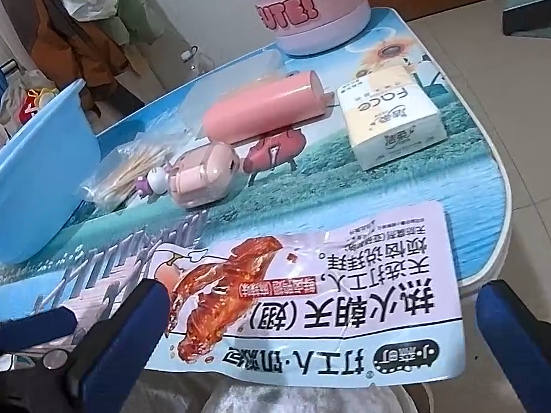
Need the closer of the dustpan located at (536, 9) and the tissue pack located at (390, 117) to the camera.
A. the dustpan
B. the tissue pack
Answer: B
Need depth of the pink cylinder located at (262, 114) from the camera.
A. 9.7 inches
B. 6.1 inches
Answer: A
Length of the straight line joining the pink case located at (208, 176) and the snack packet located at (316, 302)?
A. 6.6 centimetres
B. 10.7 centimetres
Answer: B
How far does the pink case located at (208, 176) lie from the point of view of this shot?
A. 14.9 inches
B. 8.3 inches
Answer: B
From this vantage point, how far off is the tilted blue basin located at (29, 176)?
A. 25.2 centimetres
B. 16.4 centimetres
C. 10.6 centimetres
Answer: A
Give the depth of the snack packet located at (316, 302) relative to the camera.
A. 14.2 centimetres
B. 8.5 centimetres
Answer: A
